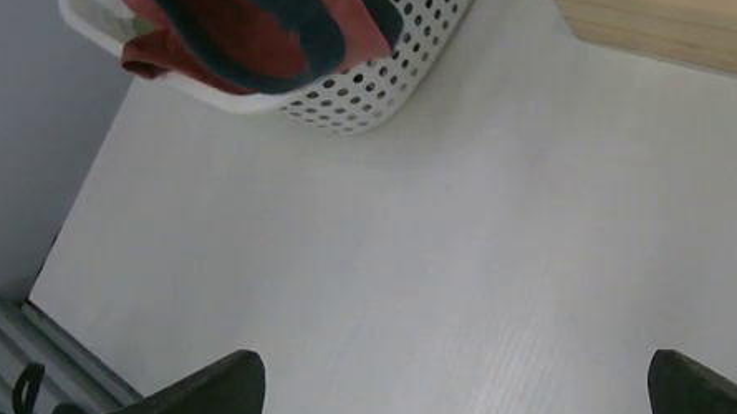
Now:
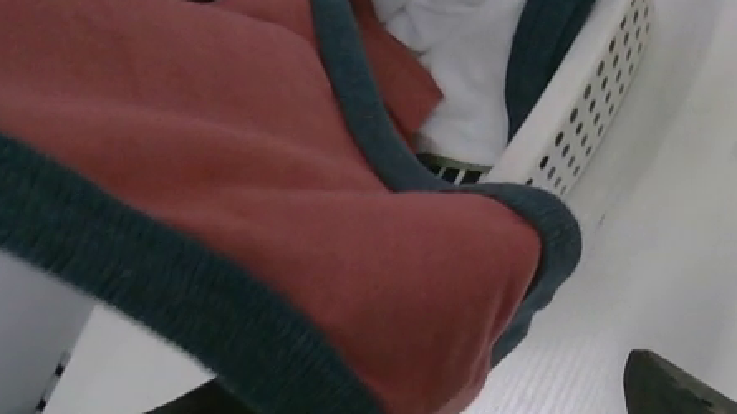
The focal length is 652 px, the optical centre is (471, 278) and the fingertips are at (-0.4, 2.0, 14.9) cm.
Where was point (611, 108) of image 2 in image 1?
out of view
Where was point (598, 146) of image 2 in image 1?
[457, 25]
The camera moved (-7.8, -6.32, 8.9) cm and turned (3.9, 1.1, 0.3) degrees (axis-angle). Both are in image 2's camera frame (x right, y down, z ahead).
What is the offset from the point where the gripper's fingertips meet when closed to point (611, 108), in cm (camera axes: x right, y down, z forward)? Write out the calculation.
Same point in image 1: out of view, so can't triangulate
Depth ≈ 30.2 cm
Right of the camera = (x - centre x) × depth / focal length = (611 - 471) × 30.2 / 652 = 6.5 cm
Down from the camera = (y - centre y) × depth / focal length = (108 - 278) × 30.2 / 652 = -7.9 cm
Offset = (right, down, depth) - fingertips = (6.5, -7.9, 30.2) - (-0.4, 2.0, 14.9) = (6.9, -9.9, 15.3) cm
Would the fingertips close on that exact spot? no
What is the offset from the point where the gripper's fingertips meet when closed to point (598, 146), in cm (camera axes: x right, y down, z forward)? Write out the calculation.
Same point in image 1: (457, 25)
Lens distortion: small
With the camera's turn undone = (457, 25) rotated by (-3.9, -1.1, -0.3) degrees = (444, 75)
Shift in x = 444 - 598 = -154 px
Pixels from centre = 444 - 471 = -27 px
Depth = (focal length × move right - pixels from centre × move ahead) / shift = (652 × (-7.8) - (-27) × 8.9) / (-154) = (-5085.6 - (-240.3)) / (-154) = -4845.3 / (-154) = 31.5 cm
Right of the camera = (x - centre x) × depth / focal length = (598 - 471) × 31.5 / 652 = 6.1 cm
Down from the camera = (y - centre y) × depth / focal length = (146 - 278) × 31.5 / 652 = -6.4 cm
Offset = (right, down, depth) - fingertips = (6.1, -6.4, 31.5) - (-0.4, 2.0, 14.9) = (6.5, -8.4, 16.6) cm
Would the fingertips close on that exact spot? no
